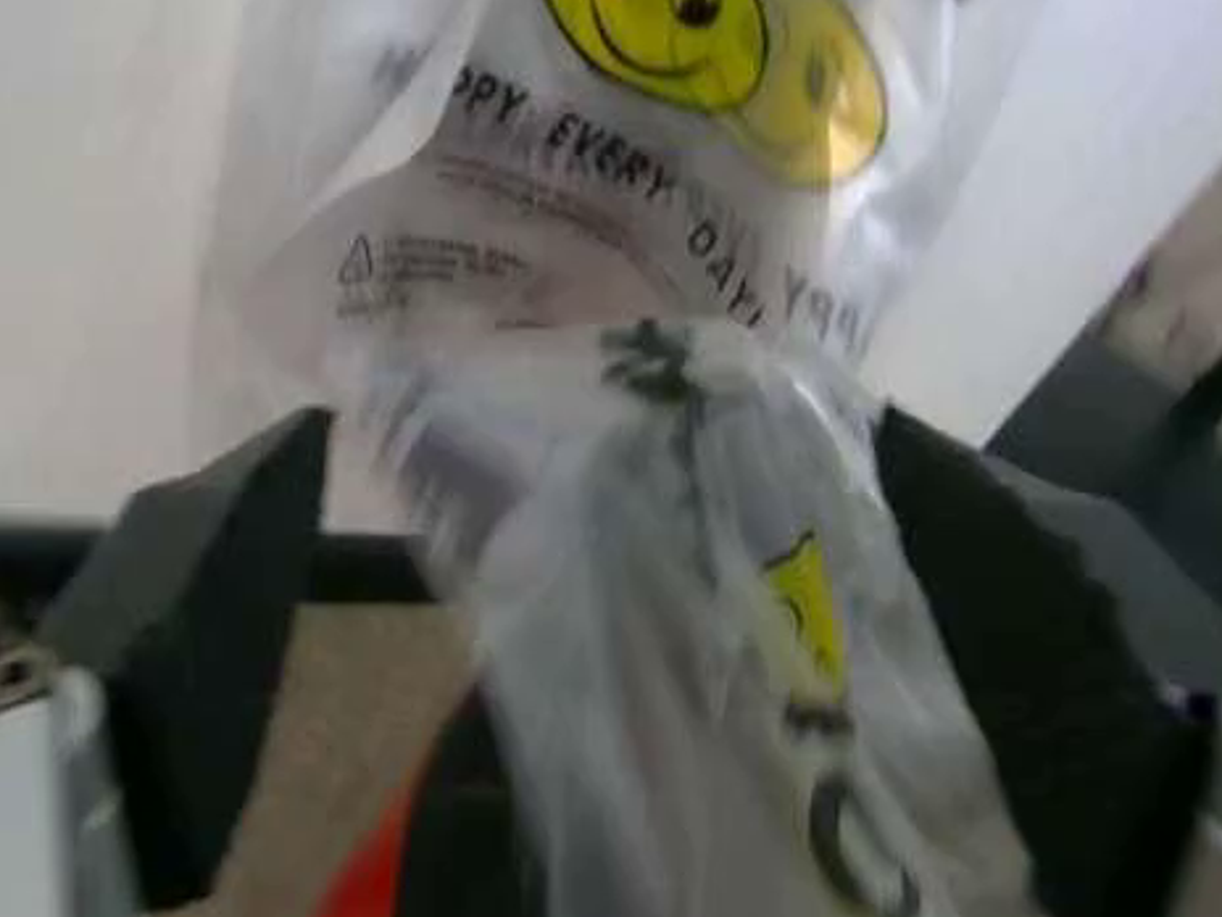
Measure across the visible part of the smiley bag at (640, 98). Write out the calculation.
True span ≈ 29.7 cm
Edge pixels: (235, 98), (996, 98)
Span in pixels = 996 − 235 = 761 px
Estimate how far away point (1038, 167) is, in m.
0.549
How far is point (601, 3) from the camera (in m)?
0.352
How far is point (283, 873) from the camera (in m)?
0.487
